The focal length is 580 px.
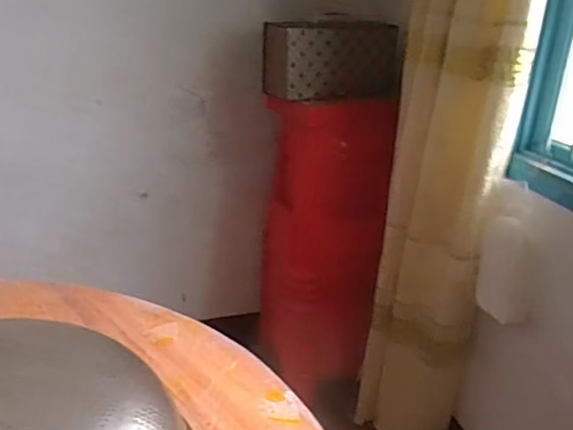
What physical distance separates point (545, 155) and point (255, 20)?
1.034 meters

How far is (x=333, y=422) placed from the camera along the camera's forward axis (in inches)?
72.79

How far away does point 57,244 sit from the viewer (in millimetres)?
1926

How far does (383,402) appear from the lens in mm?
1802

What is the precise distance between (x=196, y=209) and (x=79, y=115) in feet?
1.668

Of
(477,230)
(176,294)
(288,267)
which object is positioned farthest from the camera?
(176,294)

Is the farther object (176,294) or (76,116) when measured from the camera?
(176,294)

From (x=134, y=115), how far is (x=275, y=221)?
1.935ft

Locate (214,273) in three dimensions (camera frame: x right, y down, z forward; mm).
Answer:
(-268, 217, 2167)

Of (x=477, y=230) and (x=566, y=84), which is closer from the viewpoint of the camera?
(x=566, y=84)

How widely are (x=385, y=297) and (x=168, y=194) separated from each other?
83.6cm

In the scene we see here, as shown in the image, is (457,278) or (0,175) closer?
(457,278)

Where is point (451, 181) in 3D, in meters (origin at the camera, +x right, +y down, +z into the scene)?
(0.422, -0.087, 1.488)

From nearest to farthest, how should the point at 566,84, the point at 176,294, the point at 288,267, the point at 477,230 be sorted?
the point at 566,84 → the point at 477,230 → the point at 288,267 → the point at 176,294

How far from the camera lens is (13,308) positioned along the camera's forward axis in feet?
3.960

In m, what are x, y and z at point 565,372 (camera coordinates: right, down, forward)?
(0.657, 0.372, 1.367)

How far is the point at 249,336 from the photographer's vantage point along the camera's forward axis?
202.3cm

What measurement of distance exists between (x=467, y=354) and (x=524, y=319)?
274 millimetres

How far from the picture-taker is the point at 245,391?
1.028 meters

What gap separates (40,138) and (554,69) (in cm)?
154.2

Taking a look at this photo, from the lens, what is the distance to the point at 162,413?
0.749 m

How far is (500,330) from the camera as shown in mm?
1523

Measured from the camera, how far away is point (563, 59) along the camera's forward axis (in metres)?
1.347
